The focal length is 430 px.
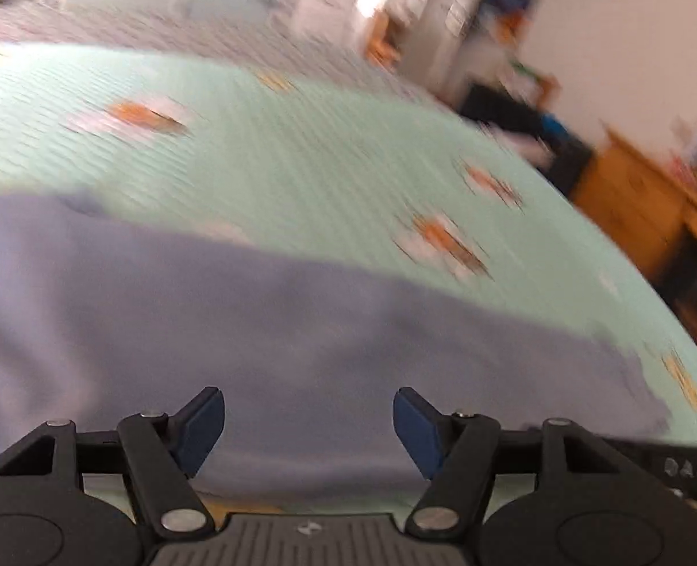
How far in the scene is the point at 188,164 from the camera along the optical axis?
0.373 metres

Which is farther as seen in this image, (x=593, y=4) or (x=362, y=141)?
(x=593, y=4)

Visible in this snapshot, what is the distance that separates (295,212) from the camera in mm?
372

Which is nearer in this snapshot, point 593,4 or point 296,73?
point 296,73

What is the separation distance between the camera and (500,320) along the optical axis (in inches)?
12.19

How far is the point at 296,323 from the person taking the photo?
0.240m

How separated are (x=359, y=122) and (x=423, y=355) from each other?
0.535m

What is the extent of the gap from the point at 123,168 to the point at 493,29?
9.399 ft

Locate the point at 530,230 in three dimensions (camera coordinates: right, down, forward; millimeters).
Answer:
(265, -77, 582)

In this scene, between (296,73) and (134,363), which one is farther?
(296,73)

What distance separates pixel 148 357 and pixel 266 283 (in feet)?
0.281

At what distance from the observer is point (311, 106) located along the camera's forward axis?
67.5 centimetres

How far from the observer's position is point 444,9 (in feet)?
8.080

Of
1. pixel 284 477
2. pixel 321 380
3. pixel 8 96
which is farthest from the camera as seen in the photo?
pixel 8 96

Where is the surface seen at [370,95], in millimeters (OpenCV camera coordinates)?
(57, -434, 929)

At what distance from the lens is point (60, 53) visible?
0.556 meters

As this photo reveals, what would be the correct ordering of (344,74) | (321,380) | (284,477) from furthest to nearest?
1. (344,74)
2. (321,380)
3. (284,477)

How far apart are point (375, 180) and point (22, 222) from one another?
0.384 meters

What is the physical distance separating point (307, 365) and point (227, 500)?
0.086 m

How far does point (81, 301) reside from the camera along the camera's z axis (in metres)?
0.194

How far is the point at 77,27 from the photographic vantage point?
748 millimetres

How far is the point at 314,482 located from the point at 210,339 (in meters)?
0.091

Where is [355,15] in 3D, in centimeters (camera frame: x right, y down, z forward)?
(7.3, -156.6, 217.3)
